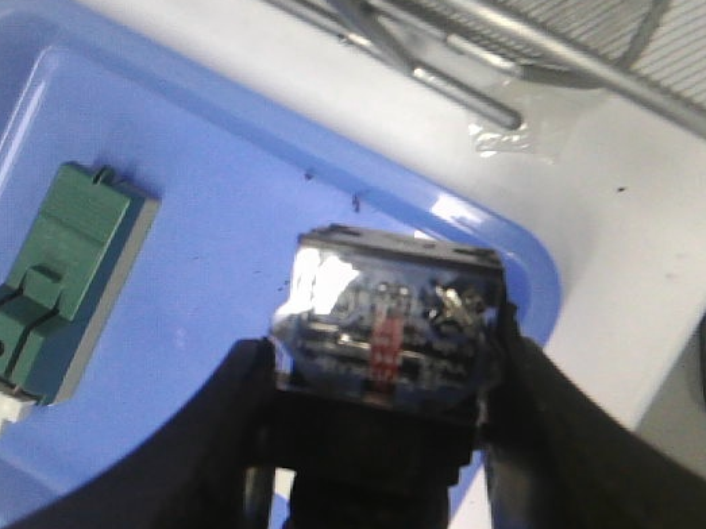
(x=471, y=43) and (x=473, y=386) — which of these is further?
(x=471, y=43)

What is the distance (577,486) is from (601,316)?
25.4 centimetres

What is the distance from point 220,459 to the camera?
86 millimetres

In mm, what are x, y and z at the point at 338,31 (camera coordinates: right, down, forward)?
(-7, -112, 316)

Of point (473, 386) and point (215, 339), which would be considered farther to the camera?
point (215, 339)

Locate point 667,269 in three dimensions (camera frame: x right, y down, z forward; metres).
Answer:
(0.147, 0.002, 0.305)

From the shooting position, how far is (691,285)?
0.995 feet

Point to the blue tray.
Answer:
(220, 154)

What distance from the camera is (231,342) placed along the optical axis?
351mm

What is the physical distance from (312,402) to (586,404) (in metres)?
0.04

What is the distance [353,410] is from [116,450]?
0.30 meters

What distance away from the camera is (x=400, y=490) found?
0.11 m

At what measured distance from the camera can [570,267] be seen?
0.32m

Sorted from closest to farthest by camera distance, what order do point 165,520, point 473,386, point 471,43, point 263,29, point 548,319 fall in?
point 165,520 → point 473,386 → point 471,43 → point 548,319 → point 263,29

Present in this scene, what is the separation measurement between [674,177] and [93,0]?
0.31 m

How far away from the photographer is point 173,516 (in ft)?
0.23

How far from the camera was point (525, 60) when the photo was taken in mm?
250

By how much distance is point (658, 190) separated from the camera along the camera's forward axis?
30.5 cm
